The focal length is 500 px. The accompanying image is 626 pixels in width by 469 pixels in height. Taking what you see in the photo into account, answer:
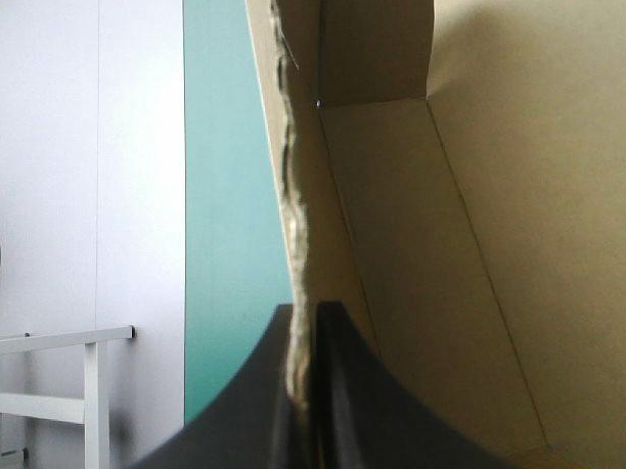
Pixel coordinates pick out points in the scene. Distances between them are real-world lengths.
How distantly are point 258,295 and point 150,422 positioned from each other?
170.1 centimetres

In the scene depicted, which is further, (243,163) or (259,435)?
(243,163)

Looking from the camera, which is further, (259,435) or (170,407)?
(170,407)

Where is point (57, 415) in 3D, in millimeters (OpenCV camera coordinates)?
(-1037, 735, 2106)

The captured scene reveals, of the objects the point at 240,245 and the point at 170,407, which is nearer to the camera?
the point at 240,245

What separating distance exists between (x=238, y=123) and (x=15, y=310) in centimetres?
276.4

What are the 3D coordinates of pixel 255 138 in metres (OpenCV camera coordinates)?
(-0.068, -0.114, 0.592)

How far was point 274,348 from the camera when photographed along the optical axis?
0.309 feet

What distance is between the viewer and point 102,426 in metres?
1.973

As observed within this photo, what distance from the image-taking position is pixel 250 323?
0.590 m

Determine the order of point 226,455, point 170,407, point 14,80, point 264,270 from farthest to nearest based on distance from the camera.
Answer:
1. point 14,80
2. point 170,407
3. point 264,270
4. point 226,455

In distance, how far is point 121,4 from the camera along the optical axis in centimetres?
241.0

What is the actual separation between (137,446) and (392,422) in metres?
2.276

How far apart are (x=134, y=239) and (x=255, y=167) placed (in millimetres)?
1790

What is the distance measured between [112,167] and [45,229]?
0.644 meters

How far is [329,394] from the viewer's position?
0.282ft

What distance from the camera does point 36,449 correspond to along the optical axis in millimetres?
2445

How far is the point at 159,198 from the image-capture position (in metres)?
2.154

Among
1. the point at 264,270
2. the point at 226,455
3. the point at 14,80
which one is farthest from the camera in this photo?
the point at 14,80

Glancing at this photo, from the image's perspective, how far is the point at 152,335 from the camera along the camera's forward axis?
2.081 m

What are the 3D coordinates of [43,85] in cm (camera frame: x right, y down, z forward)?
(-152.1, -84.5, 281.9)

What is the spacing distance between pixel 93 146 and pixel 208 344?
215.9cm

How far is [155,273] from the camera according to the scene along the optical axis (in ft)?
6.956
